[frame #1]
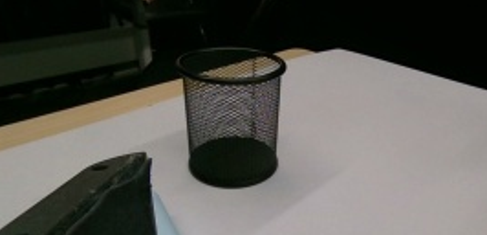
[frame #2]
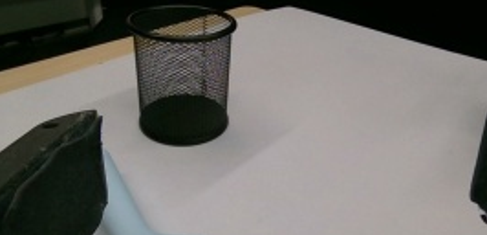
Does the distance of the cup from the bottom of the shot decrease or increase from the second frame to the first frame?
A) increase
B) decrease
B

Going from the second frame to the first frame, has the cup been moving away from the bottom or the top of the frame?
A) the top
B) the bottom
A

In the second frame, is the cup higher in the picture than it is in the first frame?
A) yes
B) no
A

